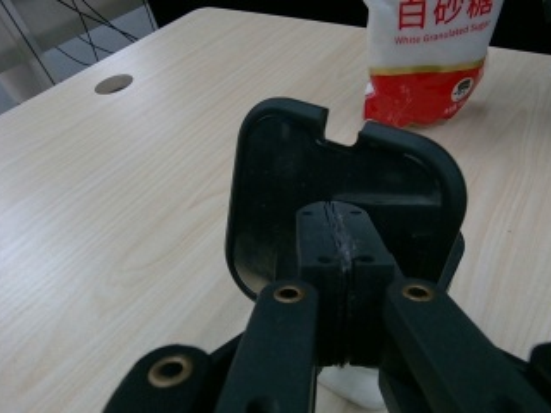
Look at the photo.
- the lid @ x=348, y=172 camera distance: 4.5 inches
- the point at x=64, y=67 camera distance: 51.9 inches
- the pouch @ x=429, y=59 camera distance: 11.0 inches
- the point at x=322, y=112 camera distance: 4.4 inches
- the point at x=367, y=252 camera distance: 3.2 inches
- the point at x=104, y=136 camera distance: 15.7 inches
